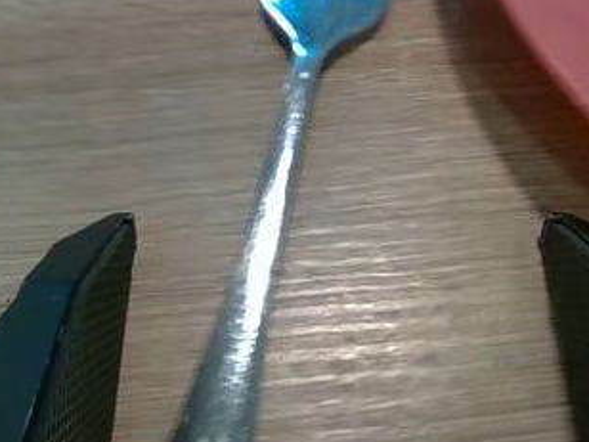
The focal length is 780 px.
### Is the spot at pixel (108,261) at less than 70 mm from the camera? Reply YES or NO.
NO

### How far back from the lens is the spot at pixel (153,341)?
103 mm

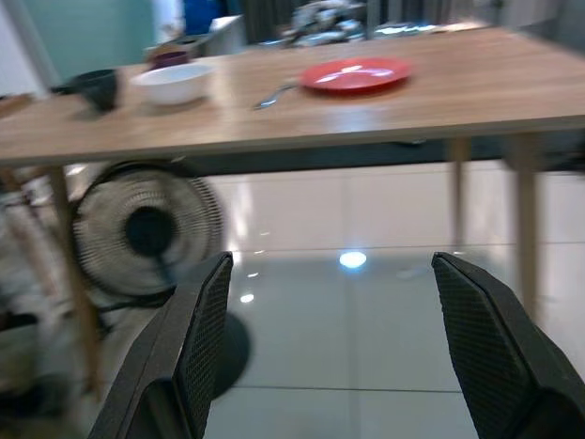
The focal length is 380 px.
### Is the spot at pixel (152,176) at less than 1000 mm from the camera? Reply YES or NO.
YES

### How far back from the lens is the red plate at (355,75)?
687 mm

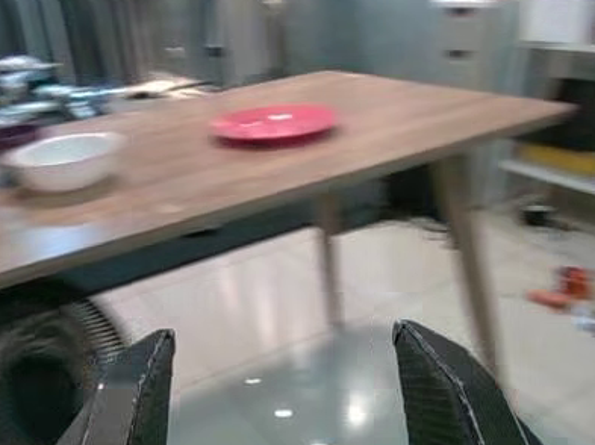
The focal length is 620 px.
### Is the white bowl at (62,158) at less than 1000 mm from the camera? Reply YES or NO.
YES

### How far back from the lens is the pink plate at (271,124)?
988 mm

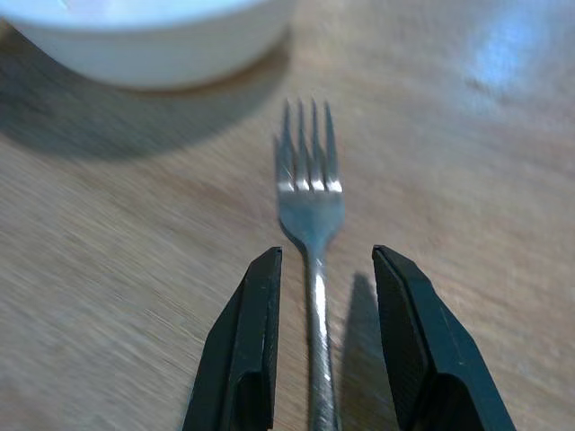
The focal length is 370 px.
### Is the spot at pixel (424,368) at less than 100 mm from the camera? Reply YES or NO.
YES

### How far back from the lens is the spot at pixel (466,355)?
68 mm

